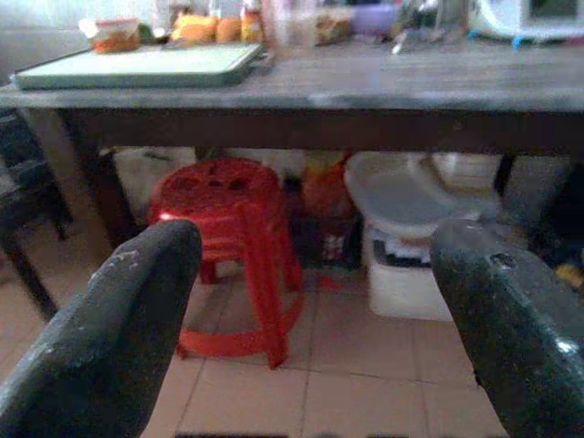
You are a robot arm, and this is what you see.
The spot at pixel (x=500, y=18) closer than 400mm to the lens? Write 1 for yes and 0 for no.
0

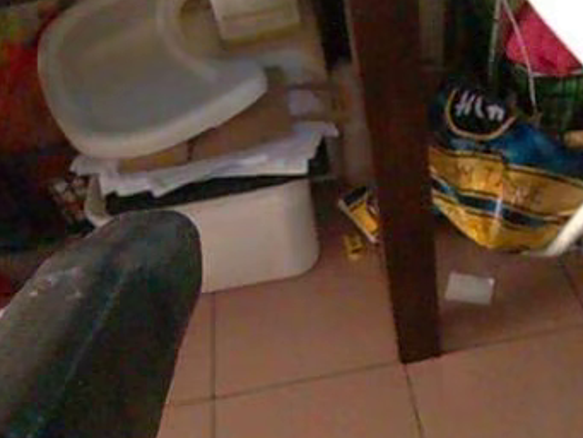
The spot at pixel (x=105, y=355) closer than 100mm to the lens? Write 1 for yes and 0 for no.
1

